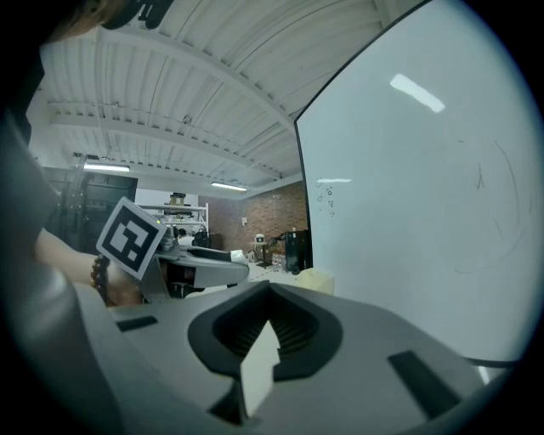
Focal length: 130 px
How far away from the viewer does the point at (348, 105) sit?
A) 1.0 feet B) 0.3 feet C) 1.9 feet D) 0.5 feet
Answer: A
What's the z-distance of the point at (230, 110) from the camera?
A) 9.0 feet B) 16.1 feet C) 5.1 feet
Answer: C
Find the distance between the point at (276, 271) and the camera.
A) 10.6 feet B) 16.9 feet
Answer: A
